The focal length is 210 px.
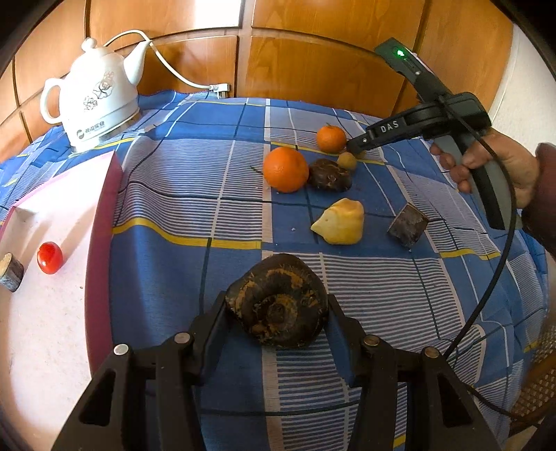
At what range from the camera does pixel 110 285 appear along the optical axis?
0.106 m

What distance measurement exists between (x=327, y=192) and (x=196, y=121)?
221 millimetres

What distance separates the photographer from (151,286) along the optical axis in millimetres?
104

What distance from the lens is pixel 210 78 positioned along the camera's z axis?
343 millimetres

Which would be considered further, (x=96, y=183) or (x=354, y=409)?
(x=96, y=183)

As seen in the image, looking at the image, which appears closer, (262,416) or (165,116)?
(262,416)

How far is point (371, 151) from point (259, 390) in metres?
0.323

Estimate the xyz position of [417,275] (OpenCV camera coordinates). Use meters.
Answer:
(0.123, 0.029, 0.156)

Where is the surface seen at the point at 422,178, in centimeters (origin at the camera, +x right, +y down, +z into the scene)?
(23.0, -9.9, 26.8)

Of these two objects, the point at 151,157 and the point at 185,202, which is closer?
the point at 185,202

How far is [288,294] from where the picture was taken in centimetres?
10.1

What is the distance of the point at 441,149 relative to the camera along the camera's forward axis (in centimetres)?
15.0

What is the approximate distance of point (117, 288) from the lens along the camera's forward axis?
0.343 ft

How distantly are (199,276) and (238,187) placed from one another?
0.097 meters

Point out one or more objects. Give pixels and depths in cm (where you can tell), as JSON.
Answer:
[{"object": "white kettle", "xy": [94, 97]}, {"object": "dark brown fruit", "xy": [329, 175], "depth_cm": 18.6}, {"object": "dark cube", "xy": [408, 226], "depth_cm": 15.5}, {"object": "small yellow fruit", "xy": [346, 160], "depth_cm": 22.4}, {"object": "red tomato", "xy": [49, 257]}, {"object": "dark spiral ammonite stone", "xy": [278, 302], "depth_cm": 10.0}]

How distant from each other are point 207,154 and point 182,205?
0.084 metres

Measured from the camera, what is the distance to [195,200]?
0.168m

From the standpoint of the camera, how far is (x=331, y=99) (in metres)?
0.400
